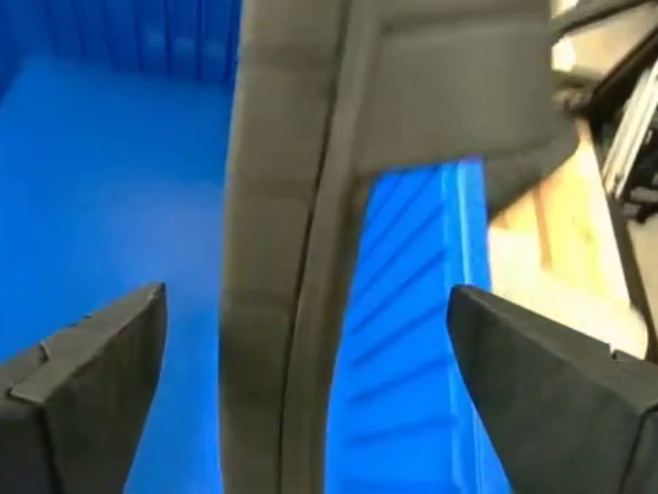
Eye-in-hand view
Input: Say how the jaws should travel, in their own frame, to arrive at the sole at x=287, y=250.
Output: Left: 0.008 m / up: 0.018 m / back: 0.010 m
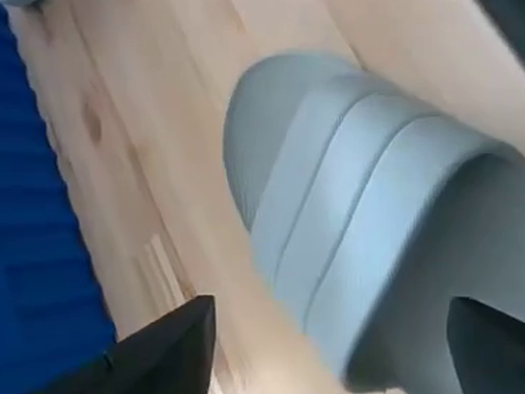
Input: Say how the jaws should travel, in their own frame, to arrive at the ribbed strap at x=384, y=194.
Output: Right: 0.017 m / up: 0.019 m / forward: 0.049 m
